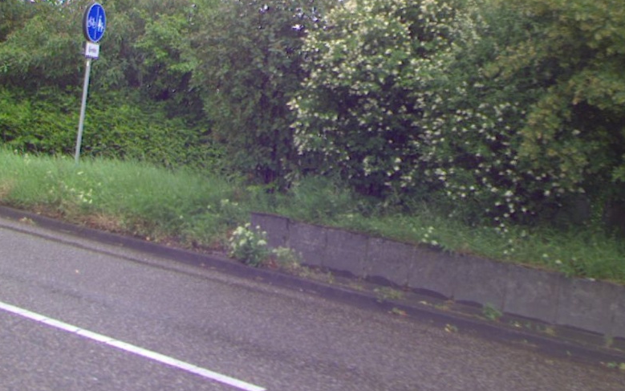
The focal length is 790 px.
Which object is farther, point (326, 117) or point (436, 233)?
point (326, 117)

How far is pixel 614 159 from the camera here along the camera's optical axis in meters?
8.49

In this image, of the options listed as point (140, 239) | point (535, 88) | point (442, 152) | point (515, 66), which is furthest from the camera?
point (140, 239)

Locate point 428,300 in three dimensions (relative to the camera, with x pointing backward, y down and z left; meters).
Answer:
(-8.43, 1.03, -1.18)

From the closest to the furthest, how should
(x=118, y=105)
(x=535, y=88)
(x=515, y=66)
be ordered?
(x=515, y=66)
(x=535, y=88)
(x=118, y=105)

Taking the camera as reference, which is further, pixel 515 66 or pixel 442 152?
pixel 442 152

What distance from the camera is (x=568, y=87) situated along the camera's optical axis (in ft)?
25.9

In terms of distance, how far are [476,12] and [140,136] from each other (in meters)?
10.3

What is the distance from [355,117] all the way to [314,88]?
0.74m

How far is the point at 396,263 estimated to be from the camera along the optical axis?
28.5 ft

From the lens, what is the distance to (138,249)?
9611 millimetres

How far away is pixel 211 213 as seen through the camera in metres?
9.86

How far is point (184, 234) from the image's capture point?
9.58m

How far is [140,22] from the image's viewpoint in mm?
19948

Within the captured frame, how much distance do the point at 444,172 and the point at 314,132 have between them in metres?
1.74

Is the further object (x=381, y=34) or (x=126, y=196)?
(x=126, y=196)

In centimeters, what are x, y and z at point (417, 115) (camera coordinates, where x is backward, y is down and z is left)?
(-974, -95, -126)

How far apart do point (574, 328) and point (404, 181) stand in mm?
2913

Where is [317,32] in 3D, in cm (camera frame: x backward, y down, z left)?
(-958, -191, -4)

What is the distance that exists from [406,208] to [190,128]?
8800 mm

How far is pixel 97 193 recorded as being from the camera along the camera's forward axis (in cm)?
1059

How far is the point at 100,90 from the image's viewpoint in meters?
17.5

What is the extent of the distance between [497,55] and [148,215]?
178 inches
